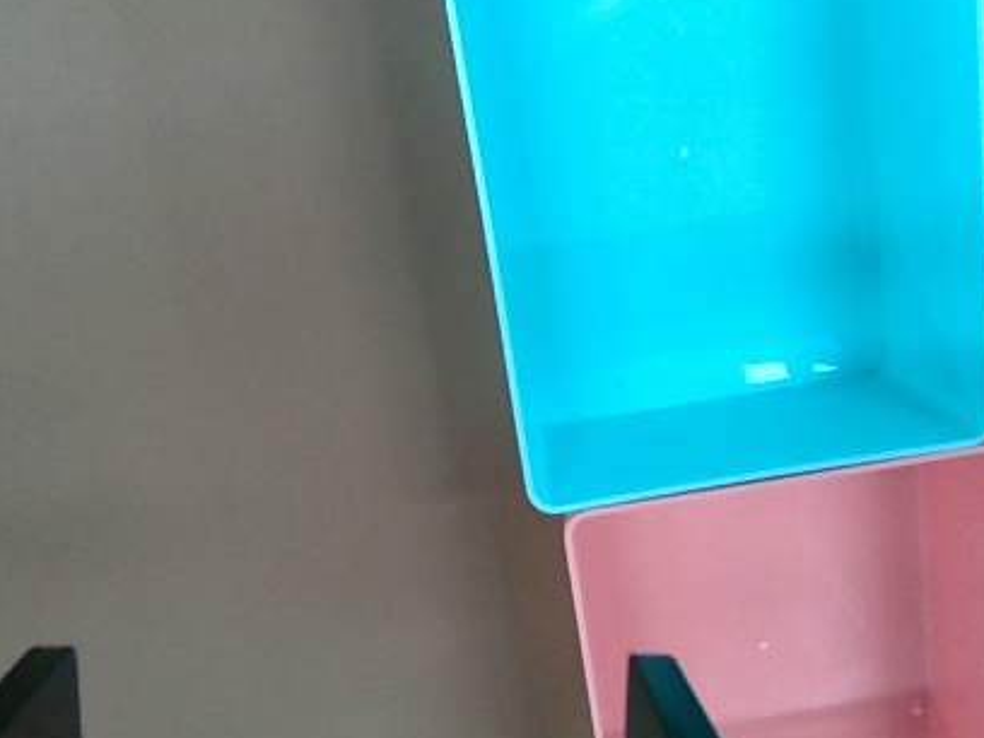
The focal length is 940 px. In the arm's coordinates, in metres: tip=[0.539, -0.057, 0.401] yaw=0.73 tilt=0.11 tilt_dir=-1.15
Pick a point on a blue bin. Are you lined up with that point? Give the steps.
Blue bin: pixel (719, 141)
Going straight down, the gripper lands at: (420, 287)
Offset right in the image ≈ 0.170 m
Offset up in the image ≈ 0.084 m
Image right, in the arm's axes = (cos(yaw), sin(yaw)) = (cos(0.73), sin(0.73)) = (0.745, 0.667)
Image up, in the arm's axes = (-sin(yaw), cos(yaw)) = (-0.667, 0.745)
Move = offset right · image right + offset up · image up = 0.170 · (0.745, 0.667) + 0.084 · (-0.667, 0.745) = (0.071, 0.176) m
New position = tip + move = (0.539, -0.057) + (0.071, 0.176) = (0.610, 0.119) m
Distance to move = √(0.071² + 0.176²) = 0.190 m
Lined up (within 0.02 m)? 0.190 ≥ 0.02, so no
